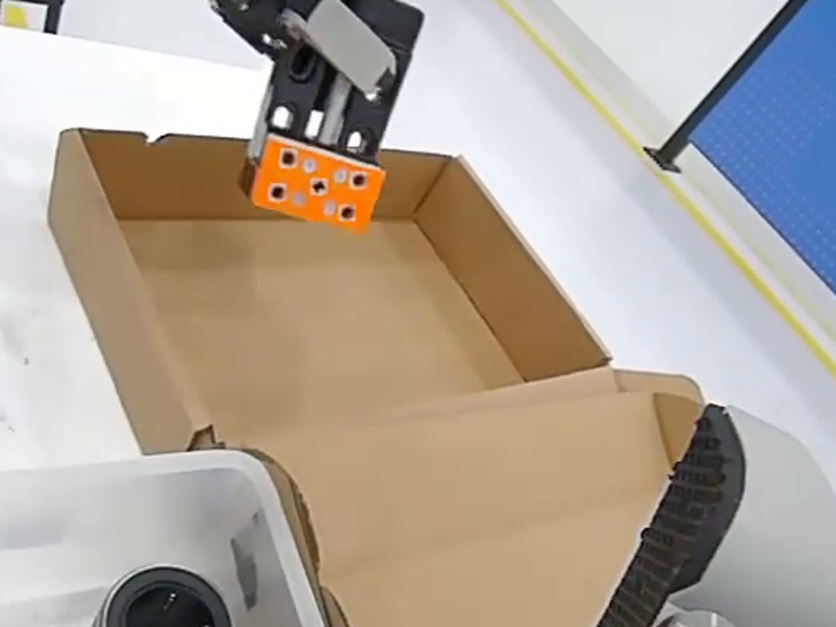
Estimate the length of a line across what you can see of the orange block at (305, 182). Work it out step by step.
True size ≈ 6.3 cm
Edges: (250, 167), (376, 203)
Size in pixels = √((376 − 250)² + (203 − 167)²) = 131 px
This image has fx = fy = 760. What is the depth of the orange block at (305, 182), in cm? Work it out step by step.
Depth = focal length × true size / size in pixels = 760 × 6.3 / 131 = 36.5 cm
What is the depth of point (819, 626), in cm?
8.3
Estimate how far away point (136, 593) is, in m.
0.284
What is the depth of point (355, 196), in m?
0.362
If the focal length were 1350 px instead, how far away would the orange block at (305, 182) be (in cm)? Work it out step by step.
Depth = focal length × true size / size in pixels = 1350 × 6.3 / 131 = 64.9 cm
